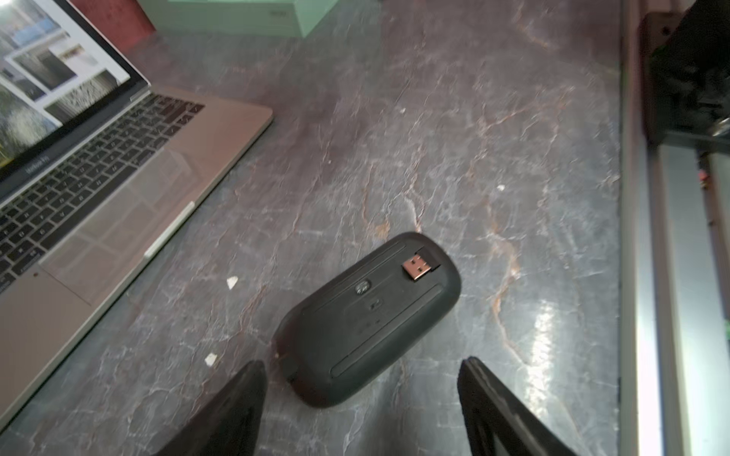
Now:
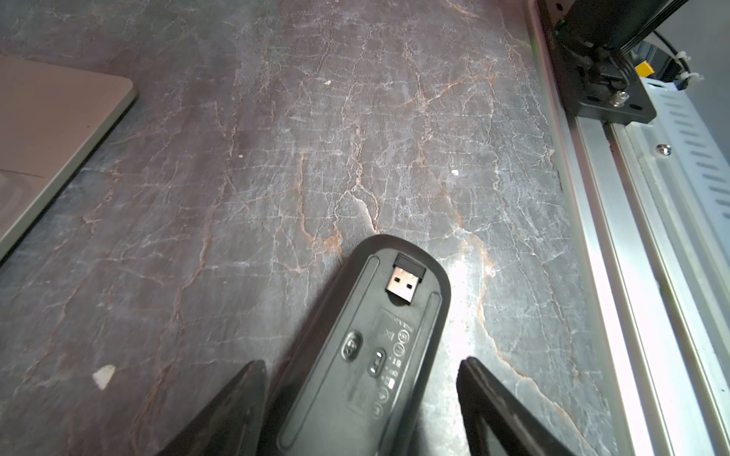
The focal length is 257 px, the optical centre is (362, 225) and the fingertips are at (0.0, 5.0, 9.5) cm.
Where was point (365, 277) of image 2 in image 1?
[389, 252]
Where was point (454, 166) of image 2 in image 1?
[501, 182]
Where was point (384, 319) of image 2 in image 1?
[392, 283]
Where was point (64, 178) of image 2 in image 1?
[229, 167]
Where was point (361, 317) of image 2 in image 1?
[375, 274]
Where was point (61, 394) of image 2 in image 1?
[211, 286]
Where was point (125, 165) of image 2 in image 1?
[260, 162]
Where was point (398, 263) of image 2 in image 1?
[419, 253]
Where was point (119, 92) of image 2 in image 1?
[264, 116]
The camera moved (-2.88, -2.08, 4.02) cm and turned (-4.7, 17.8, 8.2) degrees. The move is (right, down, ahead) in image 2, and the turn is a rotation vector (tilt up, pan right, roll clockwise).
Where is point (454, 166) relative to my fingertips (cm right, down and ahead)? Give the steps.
Match in image 1: (501, 182)
Lens distortion: small
Corrected for the turn = (501, 182) rotated by (4.7, -17.8, -8.2) degrees = (404, 153)
Disparity in x = 404 - 454 = -50 px
Pixels from centre = 404 - 362 = 42 px
Depth = (focal length · move right - pixels from centre · move ahead) / disparity = (257 · (-2.88) - 42 · 4.02) / (-50) = (-740.16 - 168.84) / (-50) = -909 / (-50) = 18.2 cm
Right of the camera ≈ 6.5 cm
Down from the camera ≈ -3.9 cm
Offset = (right, down, depth) - fingertips = (6.5, -3.9, 18.2) - (0.0, 5.0, 9.5) = (6.5, -8.9, 8.7) cm
Between the fingers? no
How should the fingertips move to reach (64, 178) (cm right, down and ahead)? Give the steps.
Match in image 1: (229, 167)
Lens distortion: small, but non-square pixels can throw off triangulation
Estimated depth ≈ 14.8 cm
Right of the camera ≈ -17.3 cm
Down from the camera ≈ -2.6 cm
Offset = (right, down, depth) - fingertips = (-17.3, -2.6, 14.8) - (0.0, 5.0, 9.5) = (-17.3, -7.6, 5.3) cm
Between the fingers? no
